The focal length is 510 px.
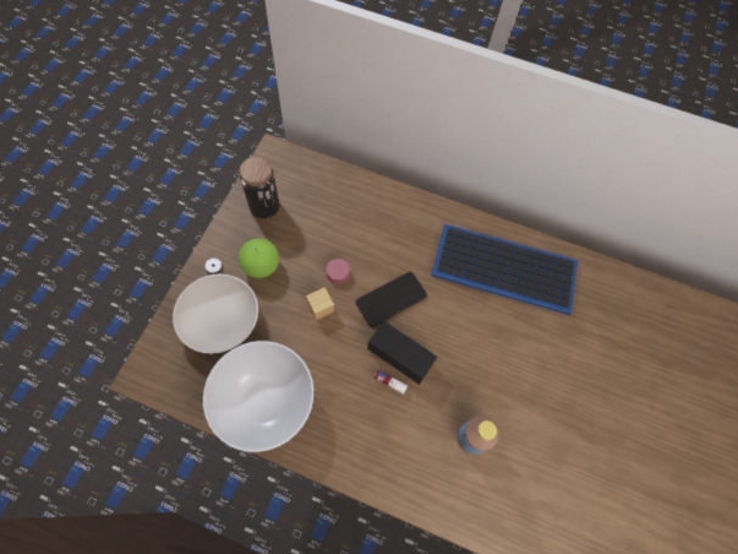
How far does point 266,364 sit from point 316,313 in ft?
0.455

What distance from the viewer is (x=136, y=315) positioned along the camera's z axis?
76.18 inches

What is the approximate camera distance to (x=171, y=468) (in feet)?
5.659

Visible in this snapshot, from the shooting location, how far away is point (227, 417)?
0.942 m

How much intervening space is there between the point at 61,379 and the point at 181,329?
1138 millimetres

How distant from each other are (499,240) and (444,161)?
250 millimetres

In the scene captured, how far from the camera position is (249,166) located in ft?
3.369

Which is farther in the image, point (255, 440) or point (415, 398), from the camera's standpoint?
point (415, 398)

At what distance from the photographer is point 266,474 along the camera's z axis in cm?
173.3

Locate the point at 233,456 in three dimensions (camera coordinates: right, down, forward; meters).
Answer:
(-0.467, 0.616, 1.751)

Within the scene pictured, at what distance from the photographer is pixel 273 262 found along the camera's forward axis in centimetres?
104.0

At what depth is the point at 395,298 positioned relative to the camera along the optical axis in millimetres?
1072

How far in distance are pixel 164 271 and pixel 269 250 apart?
1154mm

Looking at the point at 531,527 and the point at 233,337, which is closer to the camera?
the point at 531,527

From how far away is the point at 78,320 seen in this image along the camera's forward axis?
1.915 m

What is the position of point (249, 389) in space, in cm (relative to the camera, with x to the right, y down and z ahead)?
(-23.2, 21.6, 98.5)

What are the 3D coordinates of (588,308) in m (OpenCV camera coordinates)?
(0.465, 0.066, 1.095)

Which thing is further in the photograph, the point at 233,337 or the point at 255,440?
the point at 233,337

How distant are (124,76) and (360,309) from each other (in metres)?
2.040

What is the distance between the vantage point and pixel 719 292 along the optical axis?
1278 mm

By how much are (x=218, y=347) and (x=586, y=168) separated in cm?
84.5
